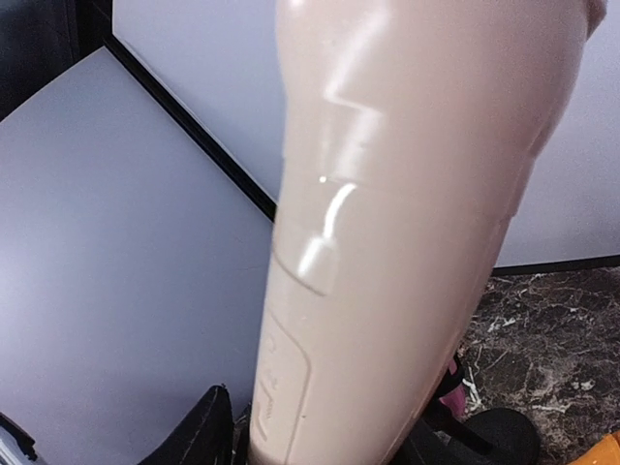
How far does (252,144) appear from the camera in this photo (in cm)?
71.7

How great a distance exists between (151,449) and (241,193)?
2.272 ft

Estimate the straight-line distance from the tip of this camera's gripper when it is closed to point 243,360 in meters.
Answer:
0.745

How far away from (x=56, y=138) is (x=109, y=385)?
0.593 metres

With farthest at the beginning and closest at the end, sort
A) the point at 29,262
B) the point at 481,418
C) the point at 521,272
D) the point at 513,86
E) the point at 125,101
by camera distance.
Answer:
the point at 125,101
the point at 29,262
the point at 521,272
the point at 481,418
the point at 513,86

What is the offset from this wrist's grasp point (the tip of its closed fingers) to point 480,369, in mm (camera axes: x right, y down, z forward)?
(239, 130, 281)

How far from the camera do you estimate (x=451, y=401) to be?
238mm

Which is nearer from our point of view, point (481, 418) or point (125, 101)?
point (481, 418)

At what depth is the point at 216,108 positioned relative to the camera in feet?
2.259

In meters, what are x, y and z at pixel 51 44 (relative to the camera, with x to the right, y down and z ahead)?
(-2.279, -1.729, 2.092)

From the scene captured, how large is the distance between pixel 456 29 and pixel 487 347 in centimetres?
46.5

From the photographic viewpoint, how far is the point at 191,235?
766 millimetres

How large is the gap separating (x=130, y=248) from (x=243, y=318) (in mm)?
322

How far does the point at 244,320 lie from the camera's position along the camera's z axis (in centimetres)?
79.6

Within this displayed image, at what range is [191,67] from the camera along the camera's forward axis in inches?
24.66

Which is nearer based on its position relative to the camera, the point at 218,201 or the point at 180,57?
the point at 180,57

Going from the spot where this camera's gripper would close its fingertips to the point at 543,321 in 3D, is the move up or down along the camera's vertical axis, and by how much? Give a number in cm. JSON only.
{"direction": "down", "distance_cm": 6.4}

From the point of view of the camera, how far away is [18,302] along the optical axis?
1.778ft

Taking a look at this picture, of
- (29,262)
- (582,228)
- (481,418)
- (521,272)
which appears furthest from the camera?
(29,262)

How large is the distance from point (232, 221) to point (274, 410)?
0.782 metres

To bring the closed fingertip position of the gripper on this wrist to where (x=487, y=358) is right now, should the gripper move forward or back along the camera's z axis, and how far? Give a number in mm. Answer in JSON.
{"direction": "forward", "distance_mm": 284}

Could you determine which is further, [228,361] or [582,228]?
[228,361]

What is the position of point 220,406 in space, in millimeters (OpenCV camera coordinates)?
(-22, 47, 80)

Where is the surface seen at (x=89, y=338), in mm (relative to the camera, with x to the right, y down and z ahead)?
(-472, 235, 613)

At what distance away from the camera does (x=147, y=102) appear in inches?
29.51

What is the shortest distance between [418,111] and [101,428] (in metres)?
0.859

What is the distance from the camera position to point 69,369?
57.5 centimetres
